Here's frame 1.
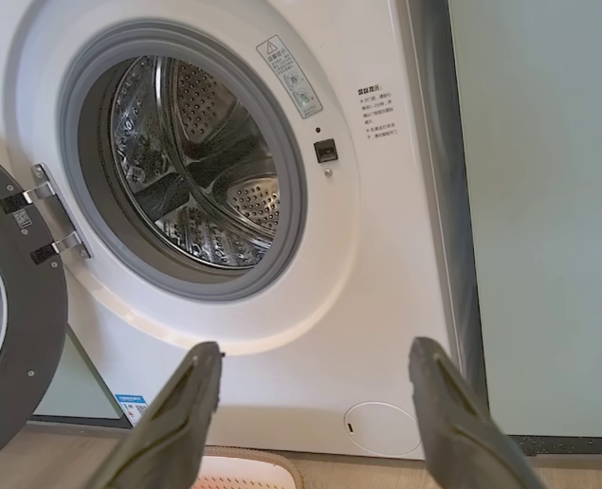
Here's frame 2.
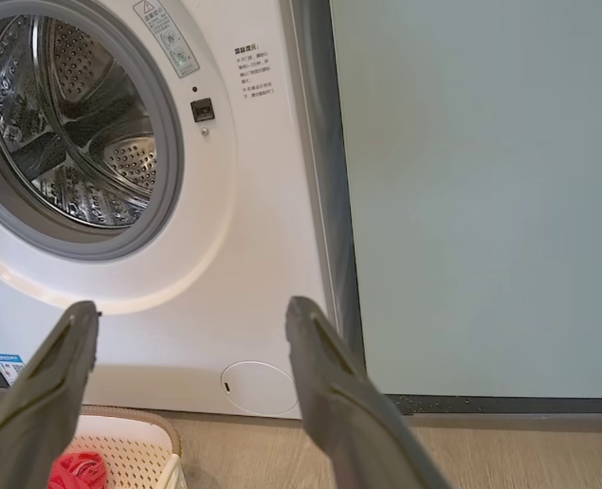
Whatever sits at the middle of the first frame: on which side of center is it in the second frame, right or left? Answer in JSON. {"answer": "left"}
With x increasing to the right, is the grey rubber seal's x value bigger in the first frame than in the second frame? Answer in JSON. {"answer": "yes"}
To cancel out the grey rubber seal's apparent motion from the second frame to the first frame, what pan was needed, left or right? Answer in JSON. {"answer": "right"}
